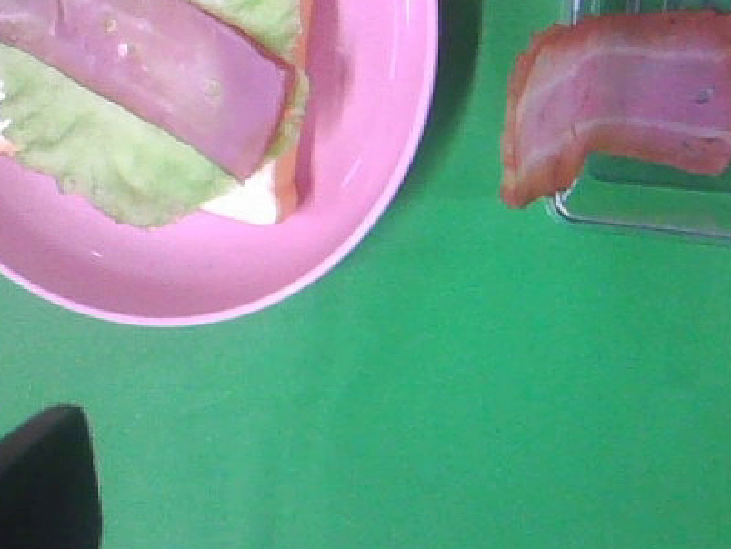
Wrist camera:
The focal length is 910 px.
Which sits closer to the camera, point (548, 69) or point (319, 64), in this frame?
Point (548, 69).
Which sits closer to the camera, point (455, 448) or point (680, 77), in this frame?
Point (680, 77).
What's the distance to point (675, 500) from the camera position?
313 millimeters.
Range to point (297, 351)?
340 millimeters.
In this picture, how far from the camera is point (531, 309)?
311 millimeters.
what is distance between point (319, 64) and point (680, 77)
118 millimeters.
